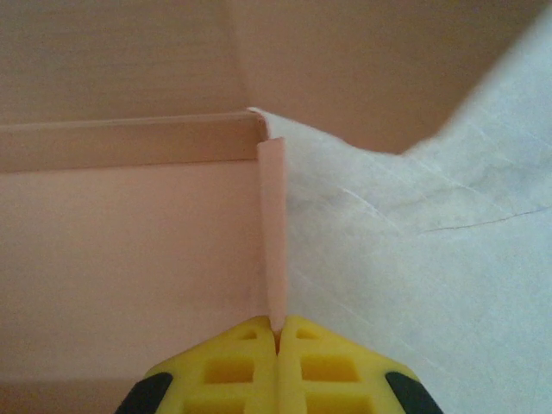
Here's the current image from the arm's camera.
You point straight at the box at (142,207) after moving 50 millimetres to the left and 17 millimetres up.
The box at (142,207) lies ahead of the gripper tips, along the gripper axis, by 45 millimetres.
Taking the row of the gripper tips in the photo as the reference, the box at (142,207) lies above it.
